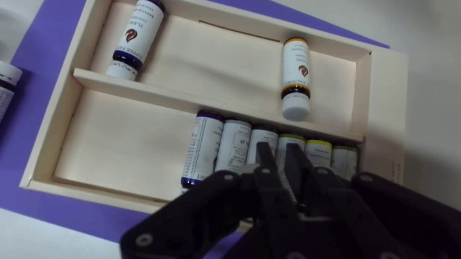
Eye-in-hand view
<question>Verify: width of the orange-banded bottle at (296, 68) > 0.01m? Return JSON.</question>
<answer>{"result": true}</answer>
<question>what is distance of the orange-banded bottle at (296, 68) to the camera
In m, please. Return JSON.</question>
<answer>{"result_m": 0.220}</answer>
